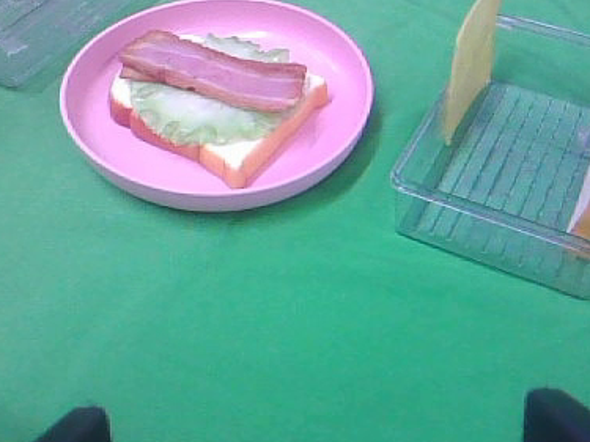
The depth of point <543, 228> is 41.8 centimetres.
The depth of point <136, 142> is 52.1 centimetres.
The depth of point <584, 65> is 56.0 centimetres.
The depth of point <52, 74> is 58.0 centimetres.
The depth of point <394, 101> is 55.8 centimetres.
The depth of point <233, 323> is 42.6 centimetres.
